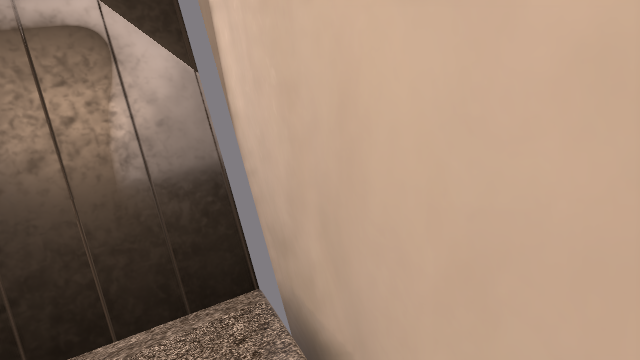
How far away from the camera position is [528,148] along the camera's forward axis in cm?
19.5

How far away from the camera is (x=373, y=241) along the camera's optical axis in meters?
0.417

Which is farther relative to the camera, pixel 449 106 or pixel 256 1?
pixel 256 1

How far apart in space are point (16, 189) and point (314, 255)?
0.914 meters

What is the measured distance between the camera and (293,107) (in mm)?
563

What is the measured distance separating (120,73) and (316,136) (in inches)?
35.51

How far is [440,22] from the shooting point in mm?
230

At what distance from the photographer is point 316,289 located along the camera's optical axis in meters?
0.746

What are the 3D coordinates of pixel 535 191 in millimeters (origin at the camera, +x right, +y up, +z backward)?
(120, -6, -198)

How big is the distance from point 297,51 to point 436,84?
28.0 centimetres

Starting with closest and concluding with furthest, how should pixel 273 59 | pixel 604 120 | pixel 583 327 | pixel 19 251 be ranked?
pixel 604 120, pixel 583 327, pixel 273 59, pixel 19 251

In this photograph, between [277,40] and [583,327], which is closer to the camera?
[583,327]

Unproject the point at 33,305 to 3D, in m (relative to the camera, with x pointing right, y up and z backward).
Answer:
(-0.811, -0.355, -1.005)

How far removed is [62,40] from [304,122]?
3.176ft

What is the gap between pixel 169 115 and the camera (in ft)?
3.748

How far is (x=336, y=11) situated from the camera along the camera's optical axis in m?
0.353

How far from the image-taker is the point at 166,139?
113.6cm

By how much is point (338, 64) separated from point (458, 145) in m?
0.184

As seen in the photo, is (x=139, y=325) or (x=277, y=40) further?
(x=139, y=325)

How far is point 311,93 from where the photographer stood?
1.558 ft

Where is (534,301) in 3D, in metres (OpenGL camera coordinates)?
(0.133, -0.075, -0.220)

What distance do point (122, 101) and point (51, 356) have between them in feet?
2.520

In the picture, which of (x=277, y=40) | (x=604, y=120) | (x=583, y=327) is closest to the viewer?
(x=604, y=120)
